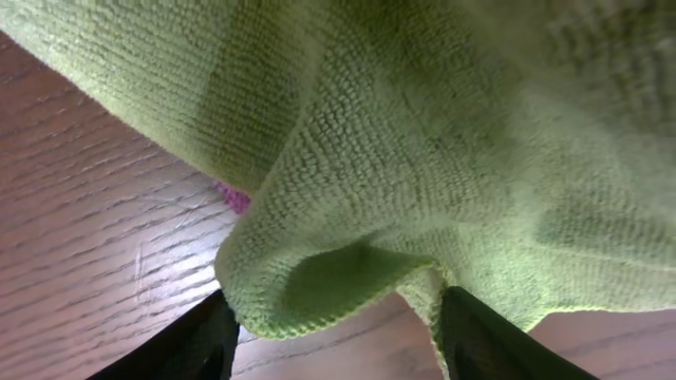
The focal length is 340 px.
Question: how far away is the spot at column 219, row 299 from the camera in this shot
A rough figure will do.
Answer: I'd estimate 9 cm.

Question: how far between the spot at column 228, row 73 and the spot at column 219, row 299
A rough figure will do.
Answer: approx 6 cm

Question: What distance separates the spot at column 504, row 322 from the camera? A rough figure will do.
Answer: The spot at column 504, row 322 sits about 7 cm away.

Question: Estimate the distance that separates the spot at column 104, row 235 and the spot at column 167, row 36. A rough figure will do.
Answer: Just about 7 cm.

